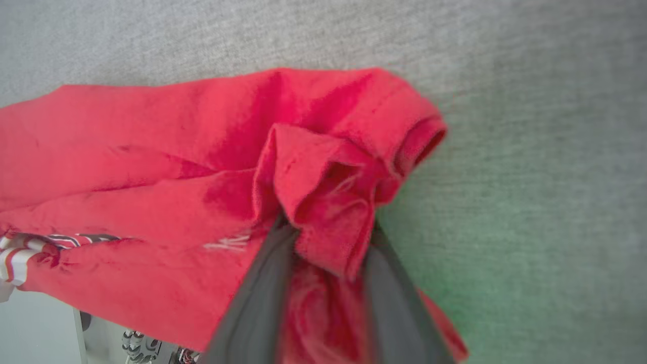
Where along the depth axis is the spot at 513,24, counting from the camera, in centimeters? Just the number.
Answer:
6.0
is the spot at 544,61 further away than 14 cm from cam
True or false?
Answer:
false
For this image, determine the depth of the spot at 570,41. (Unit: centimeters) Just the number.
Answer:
5.6
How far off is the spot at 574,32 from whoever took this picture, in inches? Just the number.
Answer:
2.2
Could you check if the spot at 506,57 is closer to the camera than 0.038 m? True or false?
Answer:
false
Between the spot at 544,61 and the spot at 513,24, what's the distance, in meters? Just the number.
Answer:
0.012
